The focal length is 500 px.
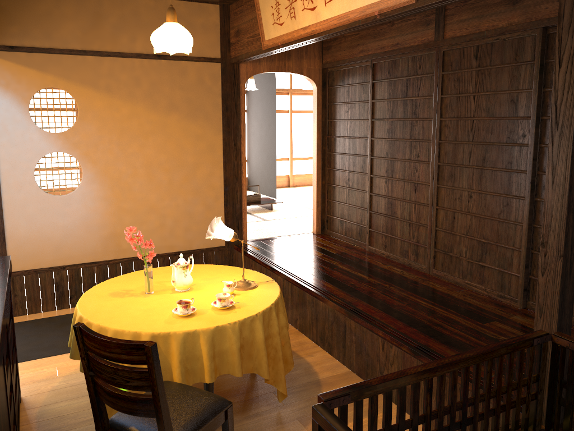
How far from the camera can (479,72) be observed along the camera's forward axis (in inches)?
153

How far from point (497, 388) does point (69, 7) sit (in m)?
4.61

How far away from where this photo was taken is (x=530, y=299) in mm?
3684

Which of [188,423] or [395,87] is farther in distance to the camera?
[395,87]

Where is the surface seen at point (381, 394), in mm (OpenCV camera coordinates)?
(635, 1302, 3343)

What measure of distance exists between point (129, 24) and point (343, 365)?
12.2 ft

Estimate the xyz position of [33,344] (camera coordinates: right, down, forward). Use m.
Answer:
(-2.10, 1.19, 4.11)

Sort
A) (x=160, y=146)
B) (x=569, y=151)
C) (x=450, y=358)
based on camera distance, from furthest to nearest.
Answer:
(x=160, y=146), (x=569, y=151), (x=450, y=358)

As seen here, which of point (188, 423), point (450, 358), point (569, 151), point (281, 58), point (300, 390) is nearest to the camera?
point (450, 358)

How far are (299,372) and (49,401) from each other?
66.7 inches

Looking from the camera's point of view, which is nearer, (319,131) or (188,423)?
(188,423)

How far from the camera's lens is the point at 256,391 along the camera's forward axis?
3.38 metres

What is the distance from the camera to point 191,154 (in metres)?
5.29

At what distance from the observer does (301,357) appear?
3.87 meters

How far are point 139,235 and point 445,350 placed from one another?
205cm

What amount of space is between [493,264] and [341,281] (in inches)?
48.7

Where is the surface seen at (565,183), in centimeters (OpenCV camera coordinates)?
(117, -7, 208)

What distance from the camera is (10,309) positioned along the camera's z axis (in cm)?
315

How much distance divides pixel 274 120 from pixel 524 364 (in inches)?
263

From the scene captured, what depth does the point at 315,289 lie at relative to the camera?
415cm

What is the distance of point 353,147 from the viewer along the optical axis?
5.55 metres

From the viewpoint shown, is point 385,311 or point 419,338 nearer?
point 419,338

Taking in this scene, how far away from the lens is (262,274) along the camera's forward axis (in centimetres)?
369
